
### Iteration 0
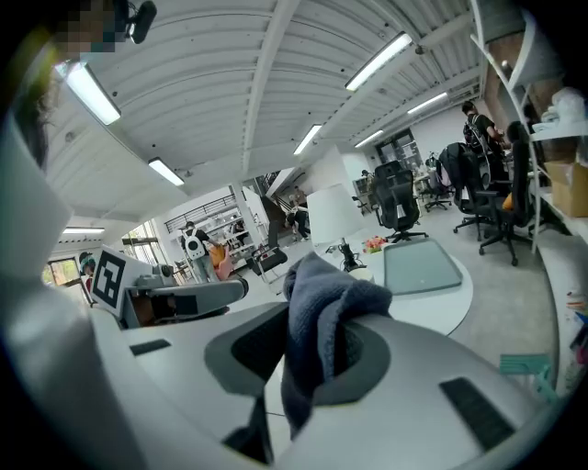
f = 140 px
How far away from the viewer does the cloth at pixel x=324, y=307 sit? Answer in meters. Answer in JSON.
{"answer_m": 0.08}


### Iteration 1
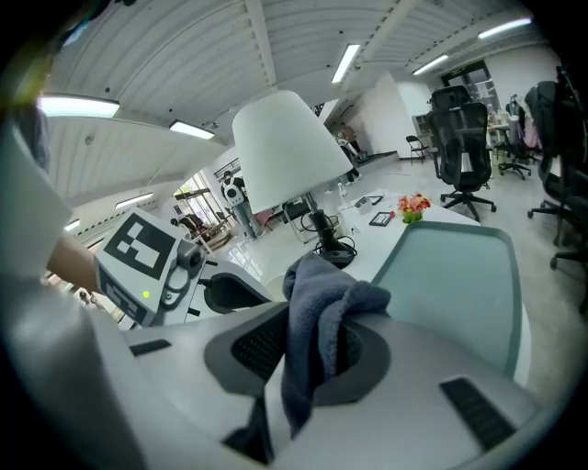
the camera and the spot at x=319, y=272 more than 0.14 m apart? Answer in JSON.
{"answer": false}


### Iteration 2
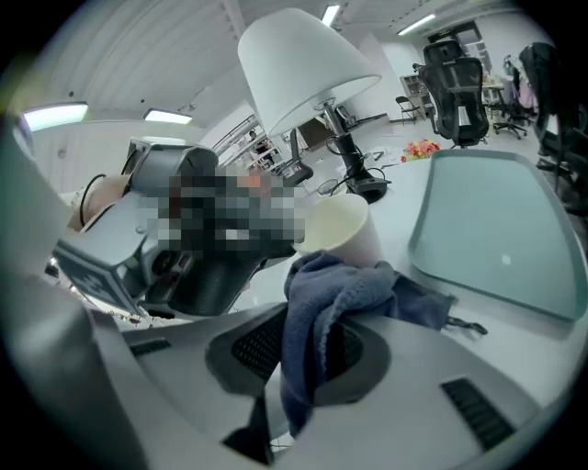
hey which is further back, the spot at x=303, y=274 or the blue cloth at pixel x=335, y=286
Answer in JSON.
{"answer": "spot at x=303, y=274"}

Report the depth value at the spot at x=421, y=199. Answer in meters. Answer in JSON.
{"answer_m": 0.19}

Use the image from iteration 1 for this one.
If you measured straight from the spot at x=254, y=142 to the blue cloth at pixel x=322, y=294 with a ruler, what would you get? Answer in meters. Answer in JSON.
{"answer_m": 0.21}

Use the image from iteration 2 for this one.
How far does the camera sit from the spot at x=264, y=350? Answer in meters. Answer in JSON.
{"answer_m": 0.07}

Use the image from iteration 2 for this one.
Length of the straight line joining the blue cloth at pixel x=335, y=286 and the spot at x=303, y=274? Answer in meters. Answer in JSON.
{"answer_m": 0.03}

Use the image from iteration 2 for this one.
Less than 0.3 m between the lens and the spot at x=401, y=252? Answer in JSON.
{"answer": true}

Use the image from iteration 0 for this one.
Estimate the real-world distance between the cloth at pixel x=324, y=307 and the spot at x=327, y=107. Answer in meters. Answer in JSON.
{"answer_m": 3.52}

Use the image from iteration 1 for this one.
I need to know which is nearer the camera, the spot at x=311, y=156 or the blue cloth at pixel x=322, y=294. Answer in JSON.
{"answer": "blue cloth at pixel x=322, y=294"}

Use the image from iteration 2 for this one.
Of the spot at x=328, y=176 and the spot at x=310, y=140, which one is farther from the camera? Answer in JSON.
{"answer": "spot at x=310, y=140"}

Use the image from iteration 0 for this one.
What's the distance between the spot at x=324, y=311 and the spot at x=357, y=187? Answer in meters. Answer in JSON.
{"answer_m": 5.10}

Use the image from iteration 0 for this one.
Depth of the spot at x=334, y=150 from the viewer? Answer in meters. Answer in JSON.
{"answer_m": 4.27}

